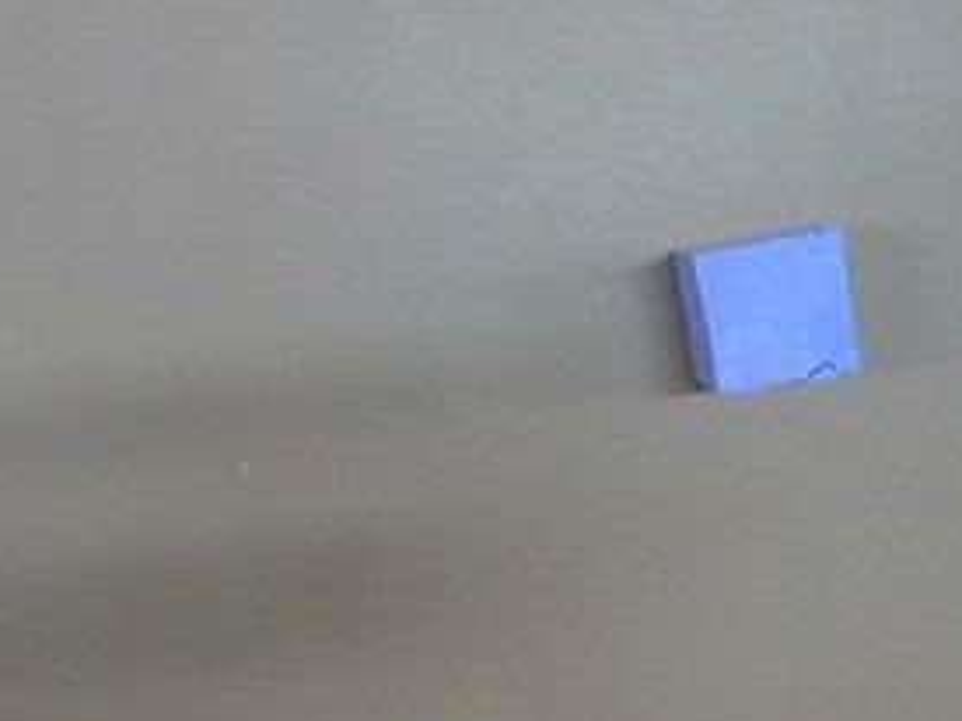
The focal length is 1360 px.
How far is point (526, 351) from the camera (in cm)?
61.3
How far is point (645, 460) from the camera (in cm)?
61.6
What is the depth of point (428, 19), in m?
0.601
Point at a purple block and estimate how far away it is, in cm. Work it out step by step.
Position in the image: (767, 302)
Opposite edges: (688, 323), (850, 298)
Span in the image = √((850 − 688)² + (323 − 298)²) = 164 px
True span ≈ 6.6 cm
Depth = focal length × true span ÷ span in the image = 1360 × 6.6 ÷ 164 = 54.7 cm
